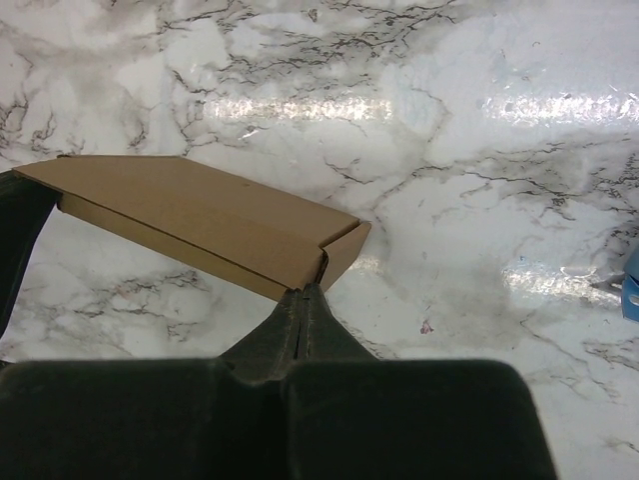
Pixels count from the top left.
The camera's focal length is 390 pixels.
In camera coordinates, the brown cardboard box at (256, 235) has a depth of 16.2 centimetres.
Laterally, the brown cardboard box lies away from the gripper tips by 2.1 centimetres left.
